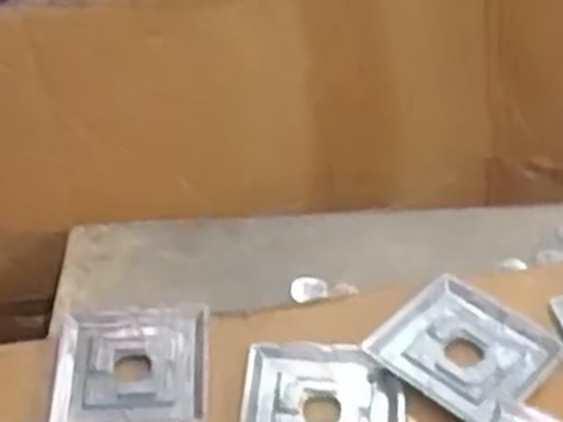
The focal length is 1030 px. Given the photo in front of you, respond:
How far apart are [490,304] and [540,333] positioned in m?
0.04

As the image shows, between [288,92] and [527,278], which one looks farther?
[288,92]

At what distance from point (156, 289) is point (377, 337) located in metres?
0.16

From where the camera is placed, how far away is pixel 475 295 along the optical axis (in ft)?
2.08

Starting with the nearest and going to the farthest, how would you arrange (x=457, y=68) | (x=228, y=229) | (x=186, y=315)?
(x=186, y=315) → (x=228, y=229) → (x=457, y=68)

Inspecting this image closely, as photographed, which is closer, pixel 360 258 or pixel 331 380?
pixel 331 380

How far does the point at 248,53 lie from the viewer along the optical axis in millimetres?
786

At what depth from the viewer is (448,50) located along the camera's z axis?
30.89 inches

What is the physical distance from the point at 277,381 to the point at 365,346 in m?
0.06

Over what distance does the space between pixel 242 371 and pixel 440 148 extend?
1.009 ft

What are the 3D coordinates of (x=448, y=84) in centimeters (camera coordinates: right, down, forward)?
(13.0, -9.8, 79.9)

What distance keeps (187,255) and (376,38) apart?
0.23 metres

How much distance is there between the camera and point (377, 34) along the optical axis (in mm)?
782

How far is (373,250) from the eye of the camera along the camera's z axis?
2.257ft

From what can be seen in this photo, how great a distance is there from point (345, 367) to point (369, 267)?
0.10 metres

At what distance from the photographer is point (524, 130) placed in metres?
0.87

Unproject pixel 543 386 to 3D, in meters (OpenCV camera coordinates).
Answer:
(0.148, 0.099, 0.580)

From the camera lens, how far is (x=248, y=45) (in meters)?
0.78

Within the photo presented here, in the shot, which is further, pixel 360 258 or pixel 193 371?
pixel 360 258

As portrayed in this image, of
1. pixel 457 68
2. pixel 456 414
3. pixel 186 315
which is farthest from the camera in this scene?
pixel 457 68

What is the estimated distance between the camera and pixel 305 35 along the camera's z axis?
781 mm

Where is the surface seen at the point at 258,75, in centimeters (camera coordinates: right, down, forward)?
(-1.8, -10.6, 80.1)

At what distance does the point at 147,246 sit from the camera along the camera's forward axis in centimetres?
69.4
